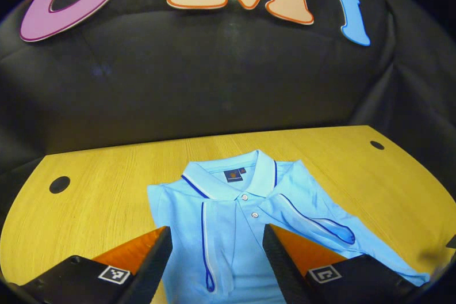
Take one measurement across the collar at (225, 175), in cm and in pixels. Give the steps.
True size ~ 15.8 cm
Edge pixels: (185, 179), (276, 172)
Apparent size = sqrt((276 - 185)**2 + (179 - 172)**2) = 91 px
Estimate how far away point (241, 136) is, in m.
0.450
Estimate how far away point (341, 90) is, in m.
0.428
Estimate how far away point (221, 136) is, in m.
0.452
